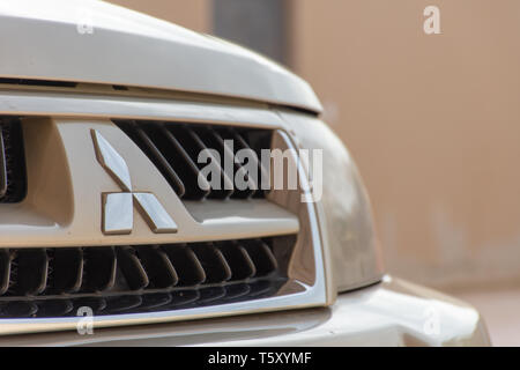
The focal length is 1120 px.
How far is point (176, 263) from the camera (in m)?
1.203
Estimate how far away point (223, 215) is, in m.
1.200
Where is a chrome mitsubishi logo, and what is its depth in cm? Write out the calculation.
Position in the image: (127, 195)
Endpoints: (91, 130), (156, 232)
Apparent size = sqrt((156 - 91)**2 + (232 - 130)**2) = 121 px
True size ~ 12.2 cm
Distance from the camera = focal length * true size / apparent size = 1120 * 12.2 / 121 = 112.9 cm
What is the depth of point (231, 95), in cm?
125.9
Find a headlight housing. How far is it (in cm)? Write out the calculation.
Position in the image: (340, 207)
Endpoints: (312, 117), (363, 286)
Apparent size = sqrt((363 - 312)**2 + (286 - 117)**2) = 177 px
True size ~ 21.4 cm
Distance from the camera = focal length * true size / apparent size = 1120 * 21.4 / 177 = 135.4 cm
